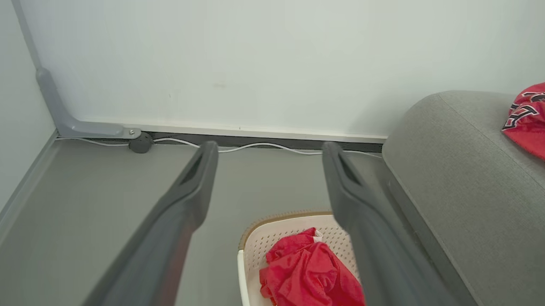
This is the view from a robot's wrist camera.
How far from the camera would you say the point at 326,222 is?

19.4 inches.

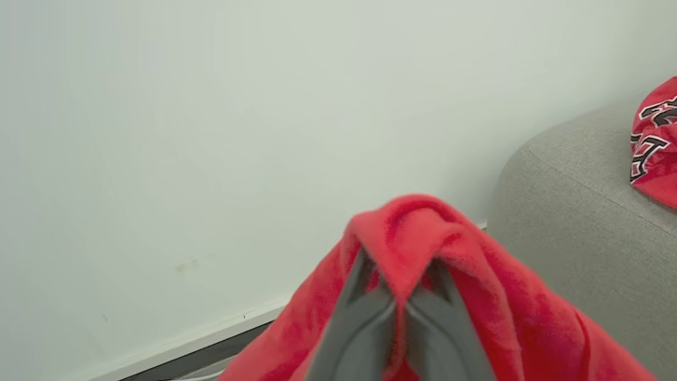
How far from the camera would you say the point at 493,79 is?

26.3 inches.

